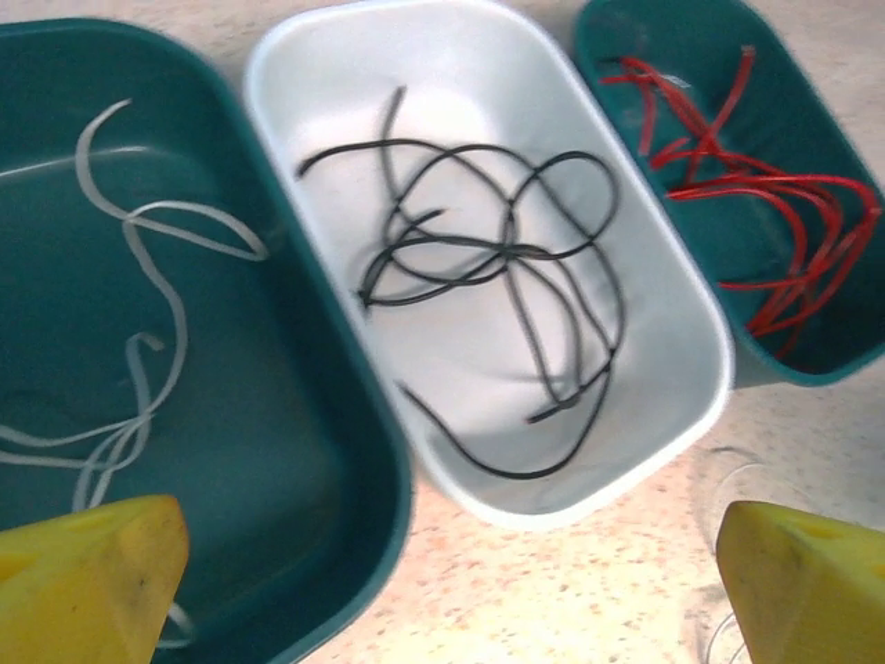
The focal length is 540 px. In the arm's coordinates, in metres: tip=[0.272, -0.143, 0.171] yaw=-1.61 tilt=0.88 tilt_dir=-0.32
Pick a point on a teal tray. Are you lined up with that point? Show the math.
Teal tray: pixel (278, 443)
Where the gripper would land if it went straight down: (337, 530)
Offset right in the image ≈ -0.027 m
Offset up in the image ≈ 0.036 m
Image right, in the arm's axes = (cos(yaw), sin(yaw)) = (cos(-1.61), sin(-1.61)) = (-0.039, -0.999)
Image up, in the arm's axes = (-sin(yaw), cos(yaw)) = (0.999, -0.039)
Move = offset right × image right + offset up × image up = -0.027 × (-0.039, -0.999) + 0.036 × (0.999, -0.039) = (0.037, 0.026) m
Goal = tip + move = (0.272, -0.143) + (0.037, 0.026) = (0.309, -0.117) m
Distance to move = √(0.037² + 0.026²) = 0.045 m
Lined up (within 0.02 m)? 0.045 ≥ 0.02, so no
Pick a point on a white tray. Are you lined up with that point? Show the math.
White tray: pixel (487, 79)
Where the gripper would land if it went straight down: (337, 530)
Offset right in the image ≈ 0.062 m
Offset up in the image ≈ 0.244 m
Image right, in the arm's axes = (cos(yaw), sin(yaw)) = (cos(-1.61), sin(-1.61)) = (-0.039, -0.999)
Image up, in the arm's axes = (-sin(yaw), cos(yaw)) = (0.999, -0.039)
Move = offset right × image right + offset up × image up = 0.062 × (-0.039, -0.999) + 0.244 × (0.999, -0.039) = (0.241, -0.071) m
Goal = tip + move = (0.272, -0.143) + (0.241, -0.071) = (0.513, -0.214) m
Distance to move = √(0.241² + (-0.071)²) = 0.251 m
Lined up (within 0.02 m)? 0.251 ≥ 0.02, so no
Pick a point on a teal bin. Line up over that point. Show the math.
Teal bin: pixel (739, 238)
Where the gripper would land if it went straight down: (337, 530)
Offset right in the image ≈ 0.254 m
Offset up in the image ≈ 0.188 m
Image right, in the arm's axes = (cos(yaw), sin(yaw)) = (cos(-1.61), sin(-1.61)) = (-0.039, -0.999)
Image up, in the arm's axes = (-sin(yaw), cos(yaw)) = (0.999, -0.039)
Move = offset right × image right + offset up × image up = 0.254 × (-0.039, -0.999) + 0.188 × (0.999, -0.039) = (0.178, -0.261) m
Goal = tip + move = (0.272, -0.143) + (0.178, -0.261) = (0.450, -0.404) m
Distance to move = √(0.178² + (-0.261)²) = 0.316 m
Already lined up (within 0.02 m)? 0.316 ≥ 0.02, so no
